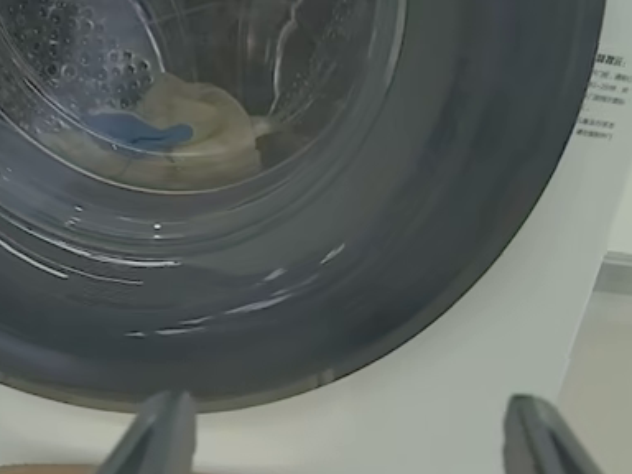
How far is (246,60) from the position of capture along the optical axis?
466 millimetres

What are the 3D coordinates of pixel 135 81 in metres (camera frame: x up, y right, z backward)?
(0.090, -0.105, -0.485)

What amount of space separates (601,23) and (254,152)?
20.7 centimetres

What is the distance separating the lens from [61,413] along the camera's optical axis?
1.762ft

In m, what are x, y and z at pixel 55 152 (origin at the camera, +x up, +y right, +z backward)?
(0.051, -0.162, -0.511)

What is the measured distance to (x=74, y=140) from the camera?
1.660 feet

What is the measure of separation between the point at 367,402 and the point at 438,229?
150 mm

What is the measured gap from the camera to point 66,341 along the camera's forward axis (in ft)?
1.546

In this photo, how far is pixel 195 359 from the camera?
1.533 feet

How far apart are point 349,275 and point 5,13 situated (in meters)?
0.243

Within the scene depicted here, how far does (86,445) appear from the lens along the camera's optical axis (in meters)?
0.547

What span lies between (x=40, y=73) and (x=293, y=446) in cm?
28.8

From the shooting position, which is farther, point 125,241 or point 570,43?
point 125,241

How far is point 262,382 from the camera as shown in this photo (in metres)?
0.468

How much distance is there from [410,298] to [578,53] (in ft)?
0.507

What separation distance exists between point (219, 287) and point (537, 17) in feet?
0.737

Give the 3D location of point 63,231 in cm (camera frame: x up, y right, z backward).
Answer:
(0.2, -15.1, -48.9)

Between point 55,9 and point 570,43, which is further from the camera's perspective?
point 55,9

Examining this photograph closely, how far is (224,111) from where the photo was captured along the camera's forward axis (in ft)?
1.587

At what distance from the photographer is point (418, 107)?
0.425 meters
